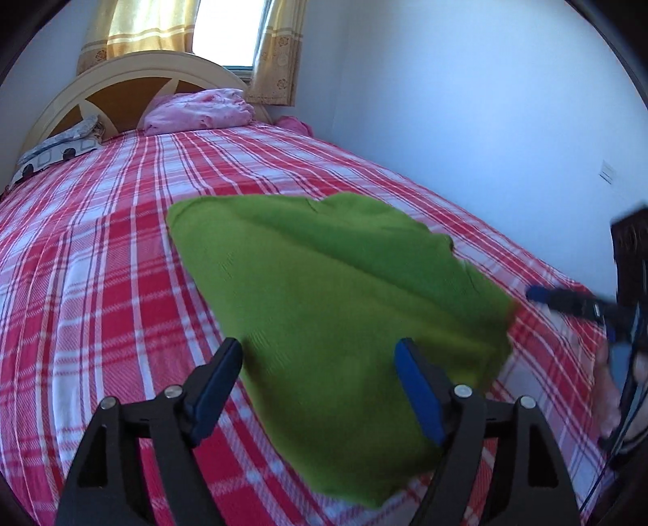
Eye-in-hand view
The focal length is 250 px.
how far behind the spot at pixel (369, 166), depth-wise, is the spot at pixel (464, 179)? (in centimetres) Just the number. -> 44.1
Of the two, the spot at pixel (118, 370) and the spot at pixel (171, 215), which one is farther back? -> spot at pixel (171, 215)
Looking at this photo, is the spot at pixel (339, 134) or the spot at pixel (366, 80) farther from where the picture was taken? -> spot at pixel (339, 134)
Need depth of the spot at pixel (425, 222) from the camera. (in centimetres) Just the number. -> 38.5
